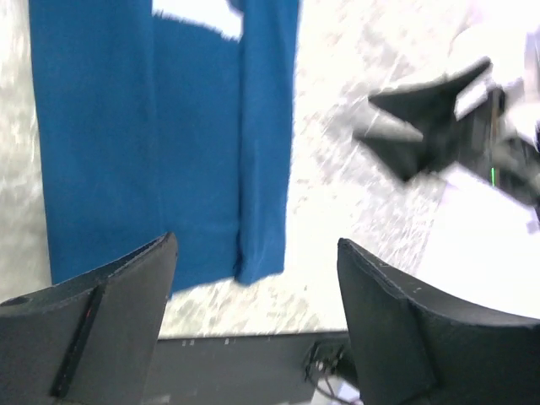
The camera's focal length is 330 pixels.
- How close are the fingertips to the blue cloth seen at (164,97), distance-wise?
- Straight-line range from the fingertips to the blue cloth: 20.3 cm.
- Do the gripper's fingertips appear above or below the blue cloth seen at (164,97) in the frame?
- In the frame, the gripper's fingertips are below the blue cloth seen at (164,97).
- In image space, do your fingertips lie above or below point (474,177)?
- In the frame, the fingertips are below point (474,177).
